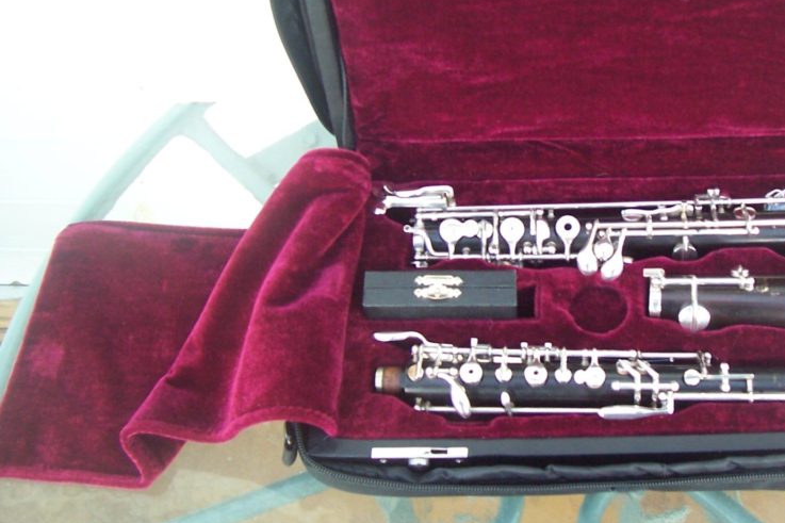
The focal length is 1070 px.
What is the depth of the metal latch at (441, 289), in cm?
57.4
